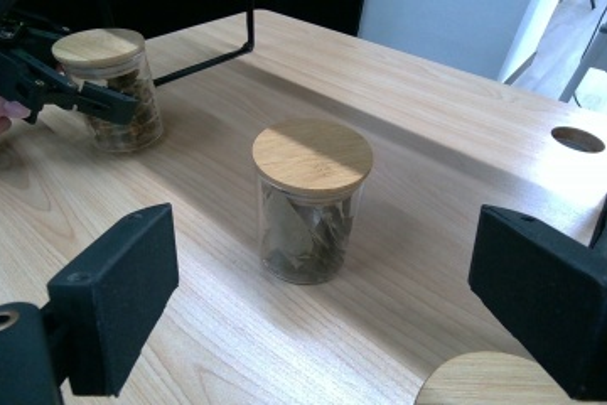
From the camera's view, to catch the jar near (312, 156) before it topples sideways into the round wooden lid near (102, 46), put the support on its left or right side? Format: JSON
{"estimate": "left"}

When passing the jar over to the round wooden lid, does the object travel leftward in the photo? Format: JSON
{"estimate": "yes"}

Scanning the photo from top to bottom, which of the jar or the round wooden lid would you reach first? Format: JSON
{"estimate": "the round wooden lid"}

